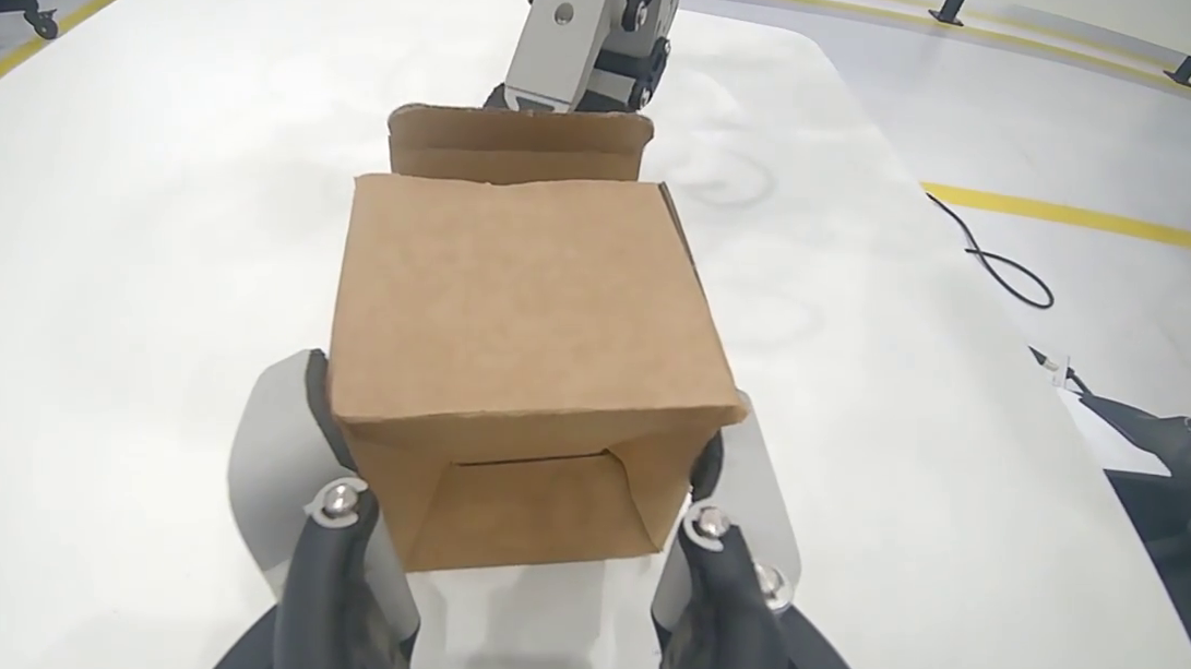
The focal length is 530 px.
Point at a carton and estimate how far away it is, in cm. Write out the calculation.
Position in the image: (523, 313)
Opposite edges: (326, 376), (725, 355)
Size in the image = sqrt((725 - 326)^2 + (376 - 355)^2) = 400 px
True size: about 7.7 cm
Distance from the camera = focal length * true size / size in the image = 530 * 7.7 / 400 = 10.2 cm
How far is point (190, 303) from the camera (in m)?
0.21
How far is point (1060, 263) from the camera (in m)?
1.33
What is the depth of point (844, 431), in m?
0.20
